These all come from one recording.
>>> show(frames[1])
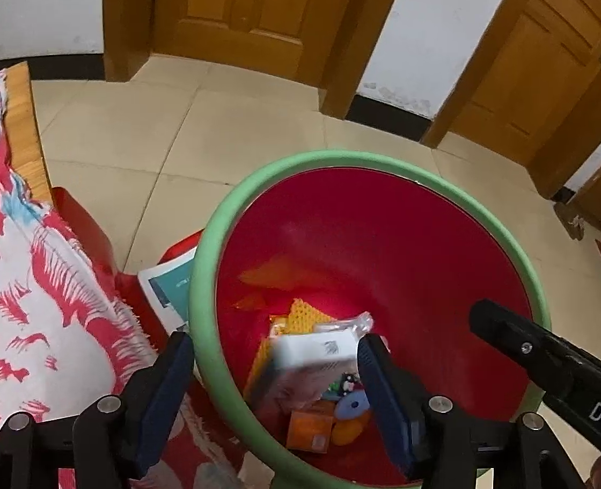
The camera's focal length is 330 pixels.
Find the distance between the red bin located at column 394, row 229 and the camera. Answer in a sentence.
From the look of it, the red bin located at column 394, row 229 is 30.3 cm from the camera.
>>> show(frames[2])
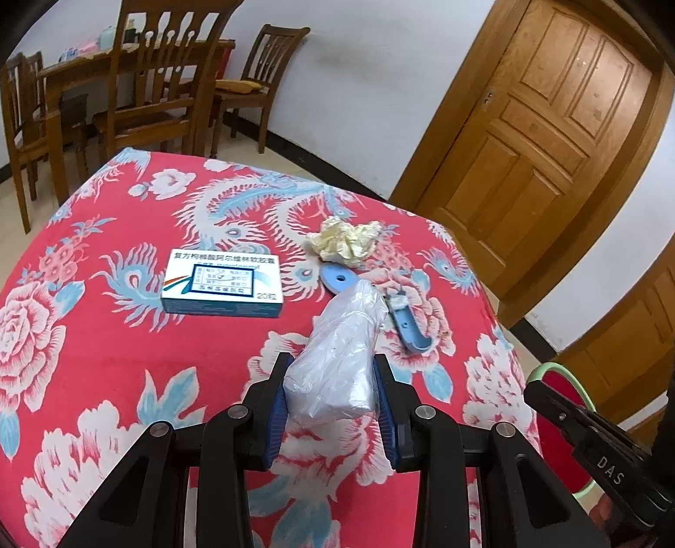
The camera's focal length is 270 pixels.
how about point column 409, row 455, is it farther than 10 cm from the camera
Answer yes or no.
no
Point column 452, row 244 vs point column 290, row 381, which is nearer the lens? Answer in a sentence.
Comparing point column 452, row 244 with point column 290, row 381, the nearer to the camera is point column 290, row 381.
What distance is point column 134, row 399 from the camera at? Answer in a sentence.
From the viewpoint of this photo, point column 134, row 399 is 11.7 cm away.
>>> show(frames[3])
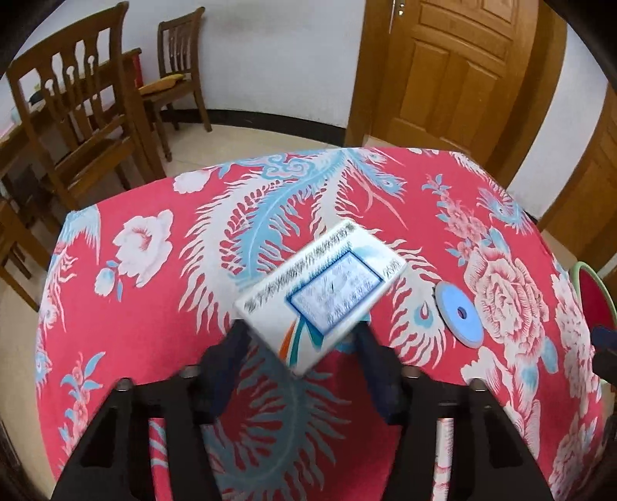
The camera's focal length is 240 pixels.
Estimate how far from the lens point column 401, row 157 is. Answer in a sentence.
The depth of point column 401, row 157 is 24.1 cm.
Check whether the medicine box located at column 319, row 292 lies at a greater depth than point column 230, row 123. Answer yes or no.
no
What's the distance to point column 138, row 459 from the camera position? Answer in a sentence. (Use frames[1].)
The camera depth at point column 138, row 459 is 5.7 cm.
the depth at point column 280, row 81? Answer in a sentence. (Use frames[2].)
The camera's distance to point column 280, row 81 comes out to 142.3 cm.
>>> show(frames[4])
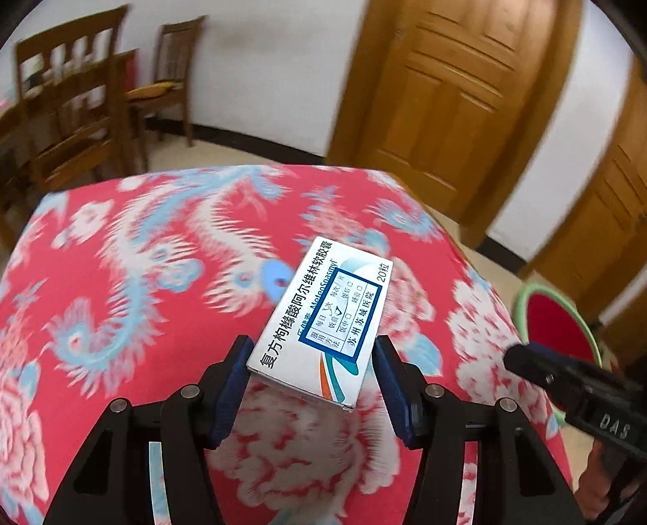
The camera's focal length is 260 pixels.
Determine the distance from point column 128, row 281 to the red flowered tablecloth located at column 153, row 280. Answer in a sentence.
The segment joining point column 128, row 281 and the red flowered tablecloth located at column 153, row 280 has a length of 2.5 cm.
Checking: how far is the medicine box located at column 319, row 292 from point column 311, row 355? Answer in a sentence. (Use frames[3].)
The estimated distance from point column 311, row 355 to the medicine box located at column 319, row 292 is 3.1 cm.
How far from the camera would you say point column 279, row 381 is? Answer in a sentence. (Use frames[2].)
Looking through the camera, point column 279, row 381 is about 9.2 cm away.
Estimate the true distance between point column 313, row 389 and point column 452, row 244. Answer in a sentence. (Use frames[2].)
A string stretched from point column 313, row 389 to point column 452, row 244 would measure 37.3 cm.
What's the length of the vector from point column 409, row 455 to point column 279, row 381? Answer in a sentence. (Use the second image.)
Measured in 3D, the distance from point column 409, row 455 to point column 279, row 381 is 5.3 cm.
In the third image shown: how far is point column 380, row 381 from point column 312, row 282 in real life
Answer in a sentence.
Taking depth into account, point column 312, row 282 and point column 380, row 381 are 6.0 cm apart.
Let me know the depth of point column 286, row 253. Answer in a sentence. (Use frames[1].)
The picture puts point column 286, row 253 at a depth of 31.2 cm.
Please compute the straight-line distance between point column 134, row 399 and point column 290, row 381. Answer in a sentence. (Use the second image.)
Measured in 3D, the distance from point column 134, row 399 to point column 290, row 381 is 11.5 cm.
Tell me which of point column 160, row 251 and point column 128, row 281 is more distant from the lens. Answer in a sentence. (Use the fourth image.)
Given point column 160, row 251 and point column 128, row 281, the farther one from the lens is point column 160, row 251.
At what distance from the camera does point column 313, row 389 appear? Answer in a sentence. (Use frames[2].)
Point column 313, row 389 lies at roughly 9.4 cm from the camera.
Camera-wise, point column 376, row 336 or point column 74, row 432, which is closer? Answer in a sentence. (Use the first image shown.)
Of point column 376, row 336 and point column 74, row 432, the lower depth value goes to point column 74, row 432.
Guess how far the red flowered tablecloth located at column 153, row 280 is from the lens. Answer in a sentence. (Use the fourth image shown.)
The red flowered tablecloth located at column 153, row 280 has a depth from the camera of 17.5 cm.
